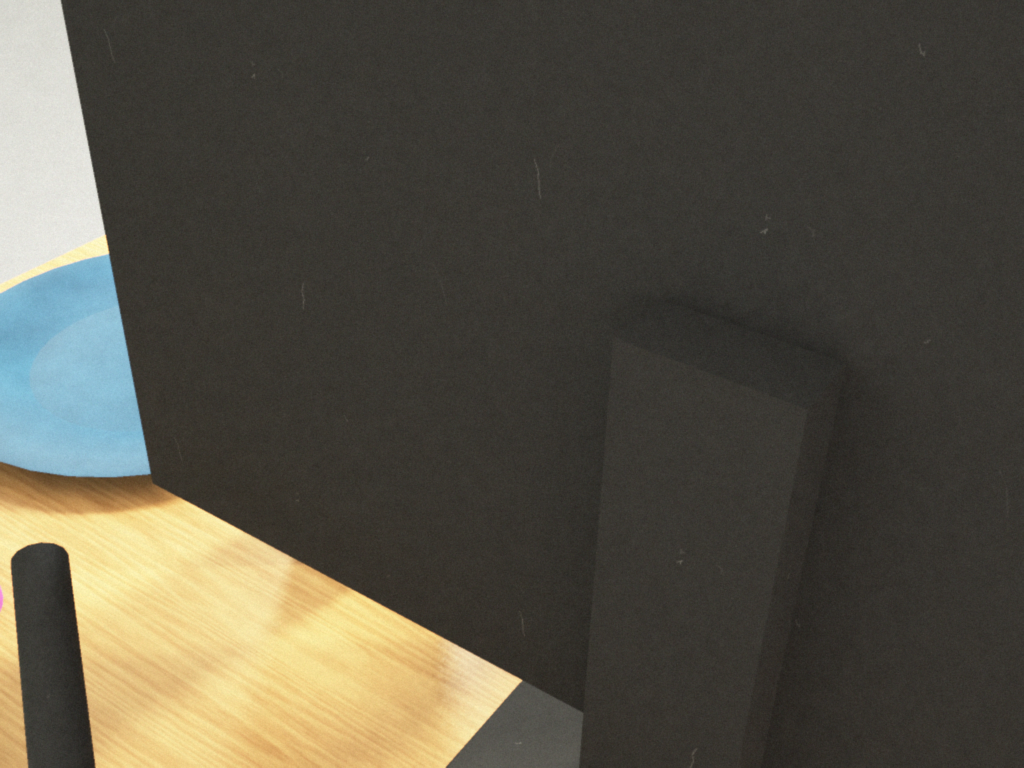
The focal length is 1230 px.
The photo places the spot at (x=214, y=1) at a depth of 39.0 centimeters.
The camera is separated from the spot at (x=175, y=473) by 54.3 centimeters.
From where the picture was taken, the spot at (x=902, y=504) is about 33.1 centimeters away.
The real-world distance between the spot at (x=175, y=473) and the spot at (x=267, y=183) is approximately 17.8 centimeters.
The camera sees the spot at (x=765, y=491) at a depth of 32.2 centimeters.
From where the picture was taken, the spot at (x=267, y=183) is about 41.7 centimeters away.
